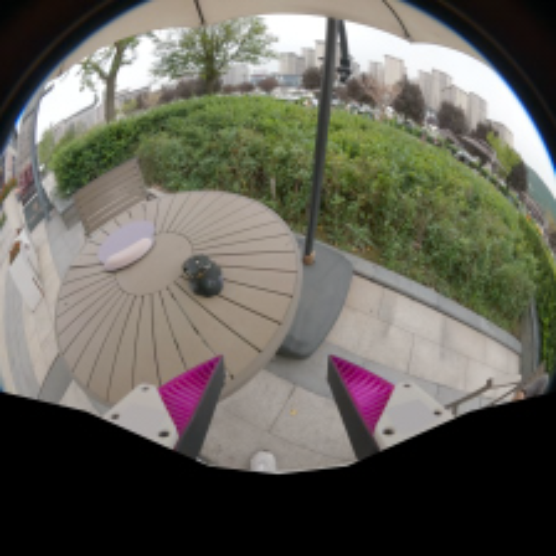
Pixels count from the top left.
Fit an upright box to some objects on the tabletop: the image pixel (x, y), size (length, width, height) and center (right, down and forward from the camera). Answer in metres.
1. black cat figurine: [202, 274], [0.106, 0.071, 0.046], [-0.171, -0.002, 0.477] m

